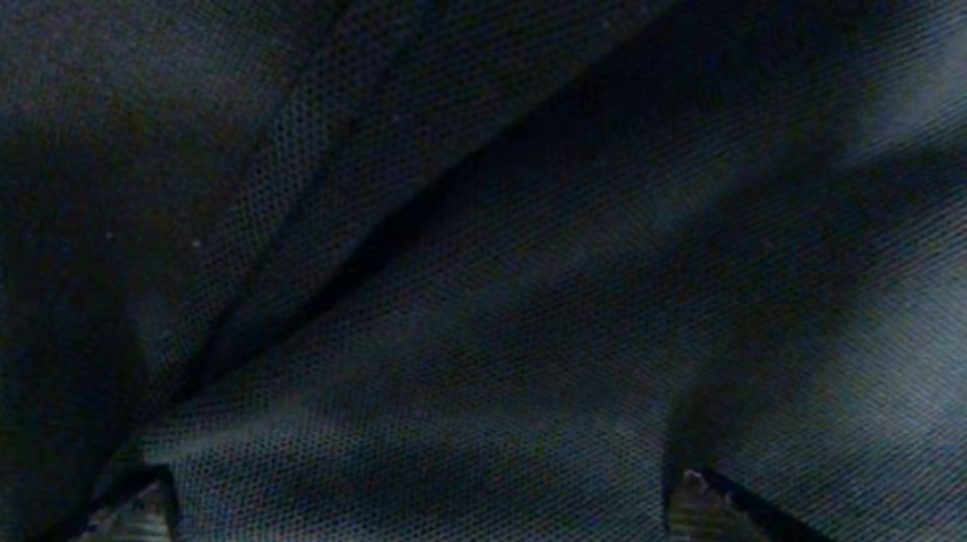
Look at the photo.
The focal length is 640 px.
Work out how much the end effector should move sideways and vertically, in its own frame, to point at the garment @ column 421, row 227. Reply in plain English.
Shift 0.1 cm right and 3.8 cm up.
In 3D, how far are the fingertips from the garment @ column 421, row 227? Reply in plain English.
4.2 cm, roughly.
